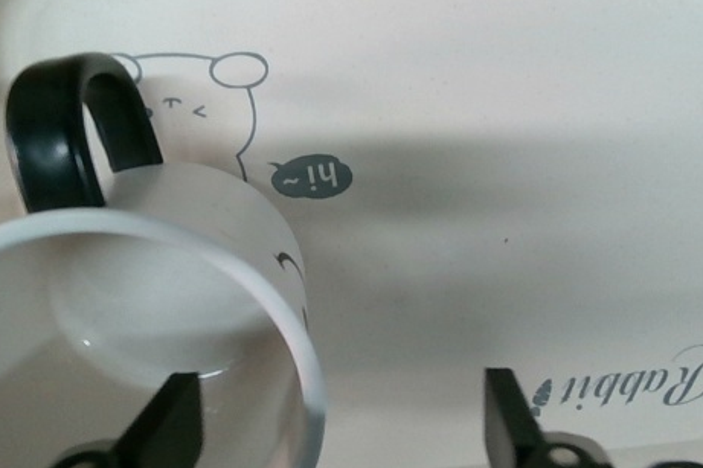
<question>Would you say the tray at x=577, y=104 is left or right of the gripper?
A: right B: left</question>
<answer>A</answer>
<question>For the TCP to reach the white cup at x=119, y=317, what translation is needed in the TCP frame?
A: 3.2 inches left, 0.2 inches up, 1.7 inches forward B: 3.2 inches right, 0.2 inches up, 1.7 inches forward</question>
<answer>A</answer>
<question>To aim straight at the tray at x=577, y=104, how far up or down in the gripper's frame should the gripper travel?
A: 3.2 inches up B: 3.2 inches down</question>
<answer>A</answer>
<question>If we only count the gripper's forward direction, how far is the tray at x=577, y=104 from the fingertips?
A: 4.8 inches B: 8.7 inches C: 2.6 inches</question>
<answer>C</answer>
